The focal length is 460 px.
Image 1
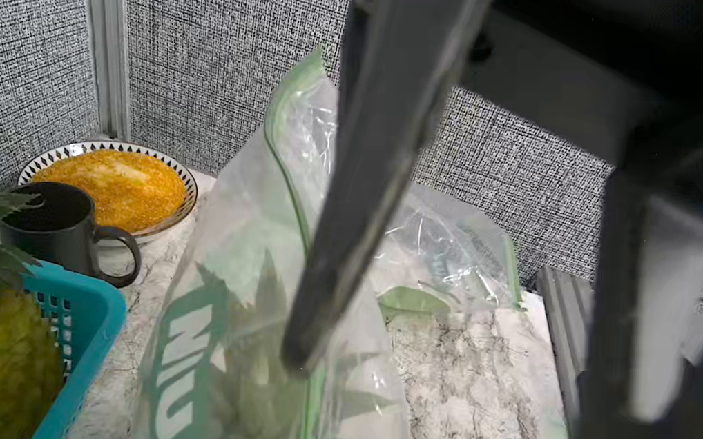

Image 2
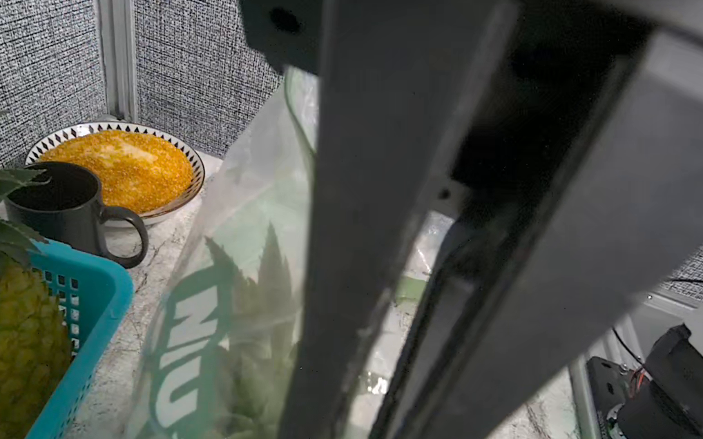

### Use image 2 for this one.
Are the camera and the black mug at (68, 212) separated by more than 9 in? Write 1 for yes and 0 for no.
1

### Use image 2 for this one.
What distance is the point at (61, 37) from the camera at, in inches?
~24.0 in

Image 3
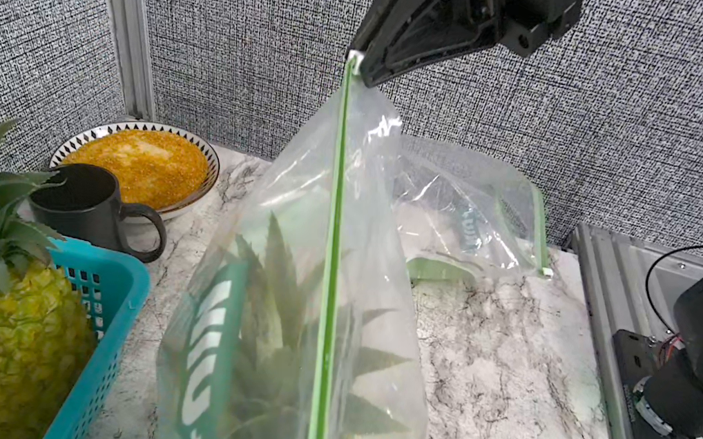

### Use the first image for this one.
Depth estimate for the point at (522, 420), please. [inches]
~19.3 in

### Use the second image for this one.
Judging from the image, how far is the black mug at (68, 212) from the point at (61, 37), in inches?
~14.0 in

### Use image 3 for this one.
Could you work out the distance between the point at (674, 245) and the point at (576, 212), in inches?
~5.5 in

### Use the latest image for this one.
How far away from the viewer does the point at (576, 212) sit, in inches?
~29.1 in

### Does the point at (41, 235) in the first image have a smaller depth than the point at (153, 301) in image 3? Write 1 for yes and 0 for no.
1

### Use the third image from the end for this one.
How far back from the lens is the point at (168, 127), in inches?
~29.4 in

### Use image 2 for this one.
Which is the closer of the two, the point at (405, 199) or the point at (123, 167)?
The point at (405, 199)

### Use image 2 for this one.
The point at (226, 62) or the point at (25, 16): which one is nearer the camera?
The point at (25, 16)

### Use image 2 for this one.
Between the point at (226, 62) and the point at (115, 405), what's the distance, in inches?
~19.9 in

